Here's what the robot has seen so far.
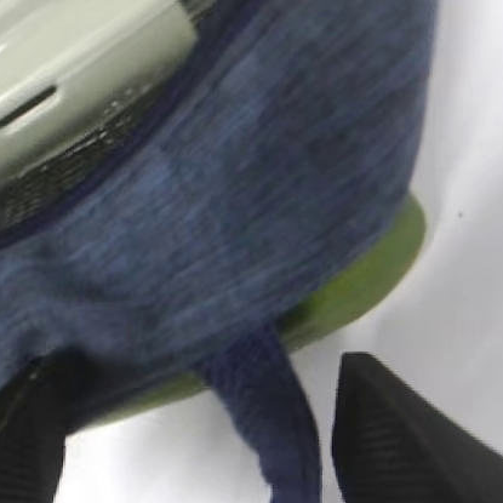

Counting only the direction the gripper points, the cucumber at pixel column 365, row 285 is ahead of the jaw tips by 3.7 cm.
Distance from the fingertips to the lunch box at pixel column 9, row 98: 8.2 cm.
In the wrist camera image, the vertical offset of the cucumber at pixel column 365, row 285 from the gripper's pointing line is 0.6 cm up.
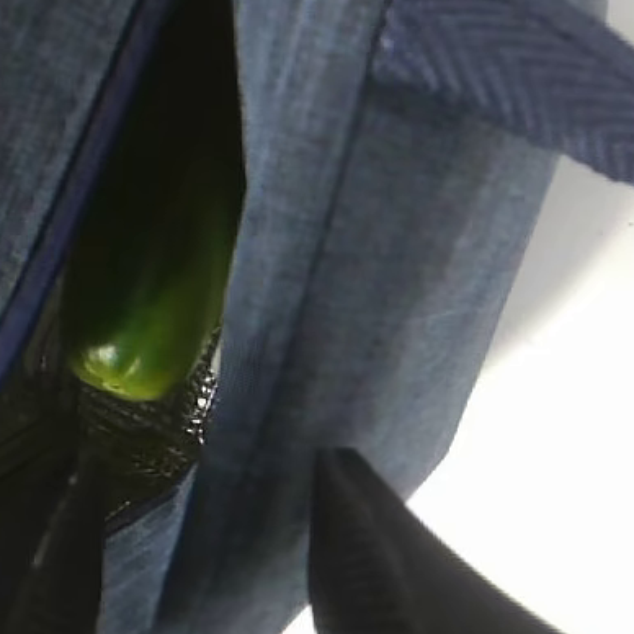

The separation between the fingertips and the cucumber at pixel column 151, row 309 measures 10.0 cm.
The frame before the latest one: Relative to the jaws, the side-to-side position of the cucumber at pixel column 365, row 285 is 4.4 cm right.
